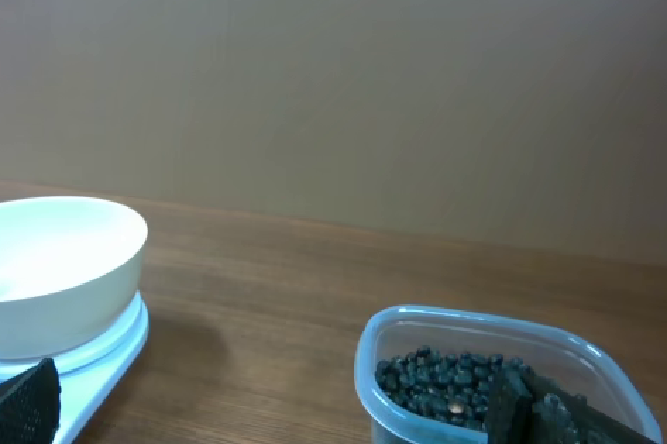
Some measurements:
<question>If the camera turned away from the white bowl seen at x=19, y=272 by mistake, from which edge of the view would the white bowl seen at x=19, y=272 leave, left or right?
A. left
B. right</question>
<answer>A</answer>
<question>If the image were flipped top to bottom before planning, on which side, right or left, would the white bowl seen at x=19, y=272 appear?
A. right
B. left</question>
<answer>B</answer>
